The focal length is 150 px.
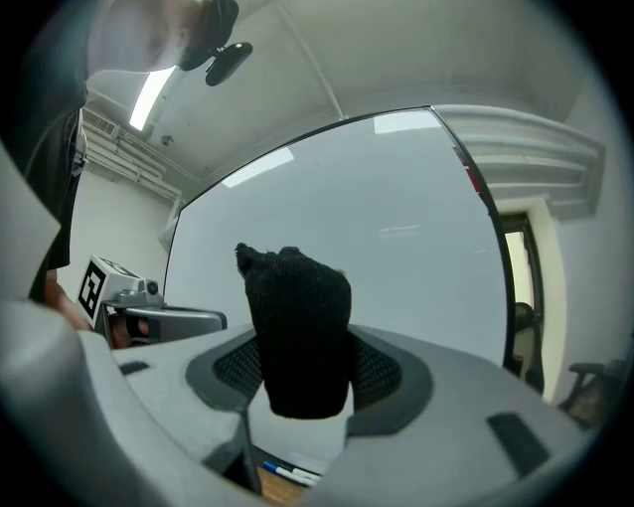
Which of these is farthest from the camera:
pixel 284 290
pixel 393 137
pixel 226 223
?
pixel 226 223

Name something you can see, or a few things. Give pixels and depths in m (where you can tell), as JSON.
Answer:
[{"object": "board", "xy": [396, 228], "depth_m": 0.247}, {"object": "marker", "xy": [287, 469]}, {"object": "eraser", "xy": [298, 338], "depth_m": 0.087}]

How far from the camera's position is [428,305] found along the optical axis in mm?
199

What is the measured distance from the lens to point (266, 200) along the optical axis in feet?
1.285

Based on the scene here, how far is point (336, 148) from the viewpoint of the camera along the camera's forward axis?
343mm

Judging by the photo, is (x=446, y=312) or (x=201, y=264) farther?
(x=201, y=264)

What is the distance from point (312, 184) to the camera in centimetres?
34.3

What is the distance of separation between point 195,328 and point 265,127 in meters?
2.752

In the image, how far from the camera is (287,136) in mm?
1790

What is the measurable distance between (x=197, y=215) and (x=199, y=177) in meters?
3.281

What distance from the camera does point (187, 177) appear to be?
7.995 ft

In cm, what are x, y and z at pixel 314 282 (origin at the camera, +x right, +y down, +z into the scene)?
(-0.2, 1.8, 9.3)

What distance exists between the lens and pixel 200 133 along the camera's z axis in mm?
1698

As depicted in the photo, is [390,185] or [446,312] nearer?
[446,312]

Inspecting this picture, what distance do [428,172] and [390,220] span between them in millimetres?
138

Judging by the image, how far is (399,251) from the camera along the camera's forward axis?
0.237 meters

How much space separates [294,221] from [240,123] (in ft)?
8.585

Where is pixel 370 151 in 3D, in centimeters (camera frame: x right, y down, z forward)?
(12.6, -23.9, 30.3)
